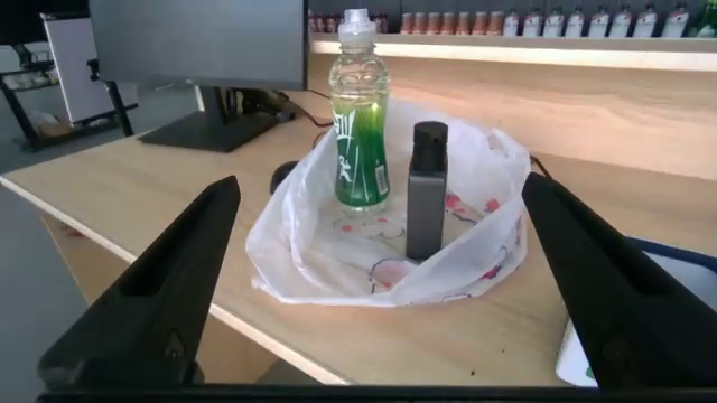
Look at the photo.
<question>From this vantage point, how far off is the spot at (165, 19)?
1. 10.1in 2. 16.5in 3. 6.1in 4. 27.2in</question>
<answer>4.</answer>
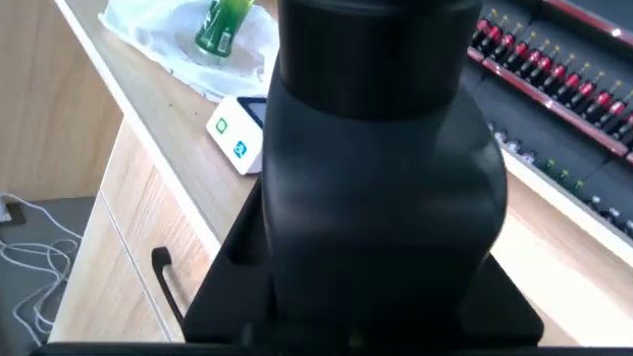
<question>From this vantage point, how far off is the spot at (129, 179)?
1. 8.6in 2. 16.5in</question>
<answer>2.</answer>
